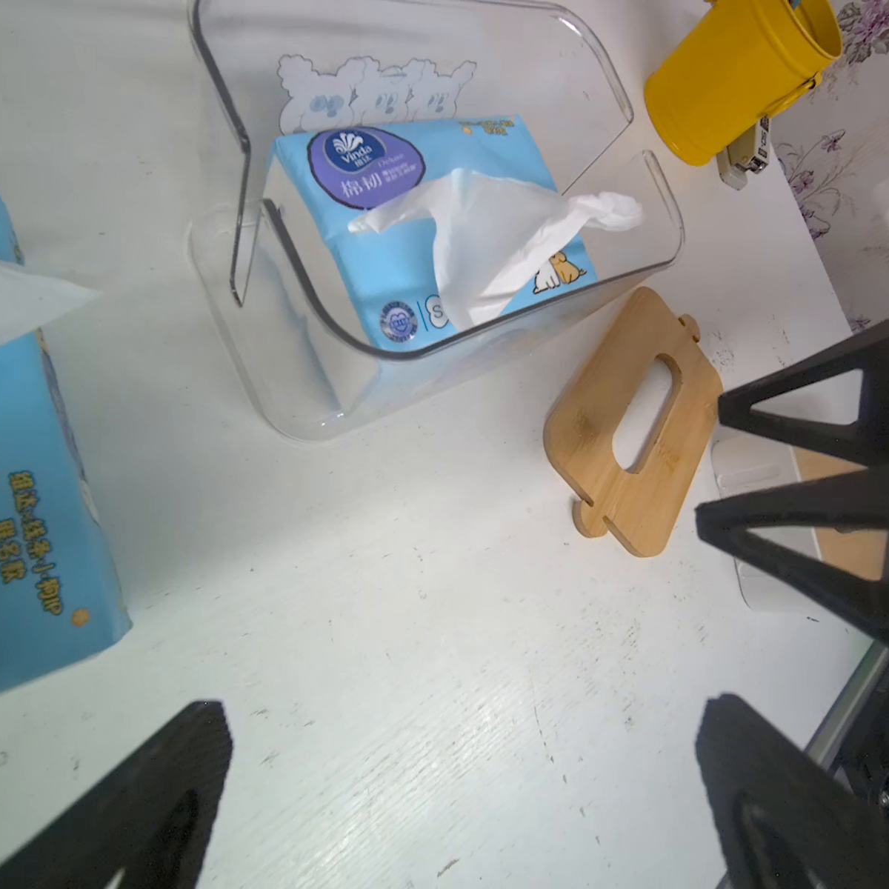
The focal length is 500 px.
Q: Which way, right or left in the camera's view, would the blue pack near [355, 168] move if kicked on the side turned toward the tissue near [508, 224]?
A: left
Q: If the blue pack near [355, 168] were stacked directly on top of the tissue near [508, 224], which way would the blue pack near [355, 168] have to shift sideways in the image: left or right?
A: right
